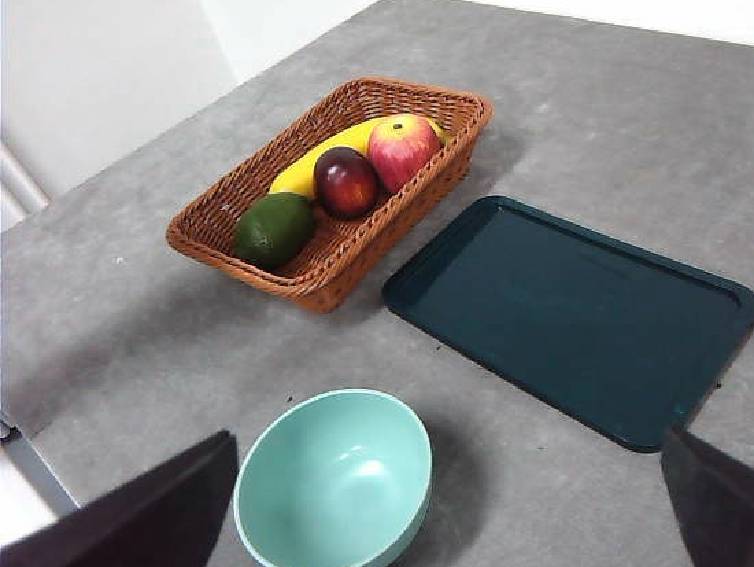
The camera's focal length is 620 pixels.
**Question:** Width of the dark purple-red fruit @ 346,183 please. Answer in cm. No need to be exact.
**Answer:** Looks like 6 cm.

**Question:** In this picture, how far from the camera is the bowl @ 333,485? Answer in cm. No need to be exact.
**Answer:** Its depth is about 41 cm.

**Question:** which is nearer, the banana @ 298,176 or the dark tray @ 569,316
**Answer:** The dark tray sits closer.

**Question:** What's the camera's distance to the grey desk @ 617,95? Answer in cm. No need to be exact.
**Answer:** I'd say 68 cm.

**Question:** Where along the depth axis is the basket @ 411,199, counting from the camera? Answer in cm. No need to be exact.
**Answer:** About 53 cm from the camera.

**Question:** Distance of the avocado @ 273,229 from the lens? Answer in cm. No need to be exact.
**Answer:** Depth: 54 cm.

